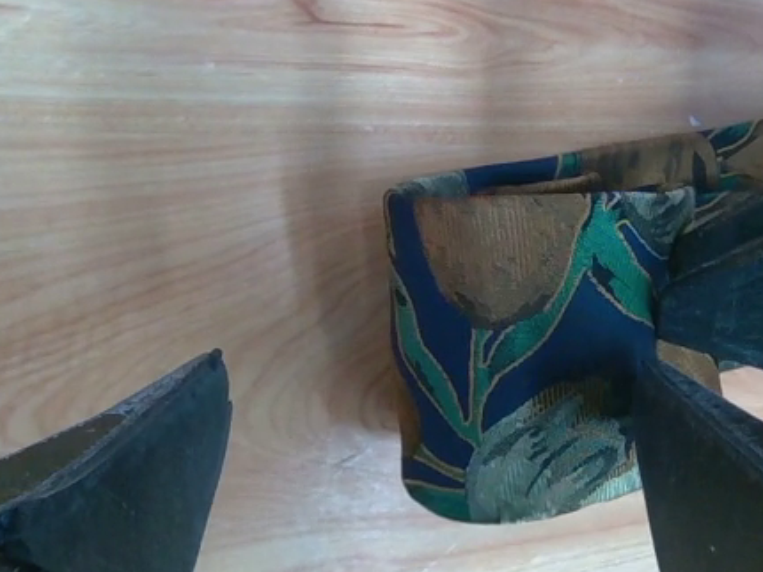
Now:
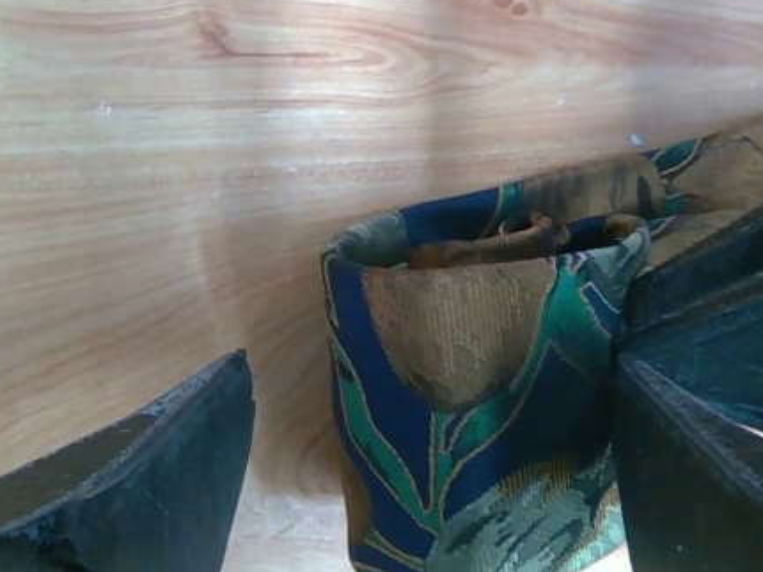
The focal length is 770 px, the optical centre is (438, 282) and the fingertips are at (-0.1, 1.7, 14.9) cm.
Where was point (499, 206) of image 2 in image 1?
[557, 173]
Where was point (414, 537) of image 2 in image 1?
[455, 448]
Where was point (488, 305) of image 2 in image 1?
[524, 230]
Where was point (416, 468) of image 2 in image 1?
[458, 381]
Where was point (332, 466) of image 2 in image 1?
[392, 402]
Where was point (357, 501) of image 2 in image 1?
[408, 419]
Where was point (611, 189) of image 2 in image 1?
[666, 164]
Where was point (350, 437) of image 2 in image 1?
[402, 357]
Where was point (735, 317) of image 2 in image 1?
out of view
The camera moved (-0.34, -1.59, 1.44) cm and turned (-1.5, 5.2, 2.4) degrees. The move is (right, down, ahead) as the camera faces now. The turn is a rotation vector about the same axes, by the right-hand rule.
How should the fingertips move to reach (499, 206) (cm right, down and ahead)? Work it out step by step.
Match in image 1: (557, 173)
Lens distortion: small
With the camera's turn undone = (557, 173) rotated by (1.5, -5.2, -2.4) degrees = (482, 150)
Disparity in y = 150 - 206 = -56 px
Pixels from centre = 150 - 282 = -132 px
Depth = (focal length * move down - pixels from centre * move ahead) / disparity = (770 * (-1.59) - (-132) * 1.44) / (-56) = (-1224.3 - (-190.08)) / (-56) = -1034.22 / (-56) = 18.5 cm
Right of the camera = (x - centre x) * depth / focal length = (499 - 438) * 18.5 / 770 = 1.5 cm
Down from the camera = (y - centre y) * depth / focal length = (206 - 282) * 18.5 / 770 = -1.8 cm
From the fingertips = (right, down, depth) - fingertips = (1.5, -1.8, 18.5) - (-0.1, 1.7, 14.9) = (1.6, -3.5, 3.6) cm
Is that point where the fingertips would close? no
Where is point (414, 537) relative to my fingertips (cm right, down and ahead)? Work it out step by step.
Match in image 1: (455, 448)
Lens distortion: small
With the camera's turn undone = (455, 448) rotated by (1.5, -5.2, -2.4) degrees = (392, 428)
Disparity in y = 428 - 537 = -109 px
Pixels from centre = 428 - 282 = 146 px
Depth = (focal length * move down - pixels from centre * move ahead) / disparity = (770 * (-1.59) - 146 * 1.44) / (-109) = (-1224.3 - 210.24) / (-109) = -1434.54 / (-109) = 13.2 cm
Right of the camera = (x - centre x) * depth / focal length = (414 - 438) * 13.2 / 770 = -0.4 cm
Down from the camera = (y - centre y) * depth / focal length = (537 - 282) * 13.2 / 770 = 4.4 cm
From the fingertips = (right, down, depth) - fingertips = (-0.4, 4.4, 13.2) - (-0.1, 1.7, 14.9) = (-0.3, 2.7, -1.7) cm
Is that point where the fingertips would close? maybe
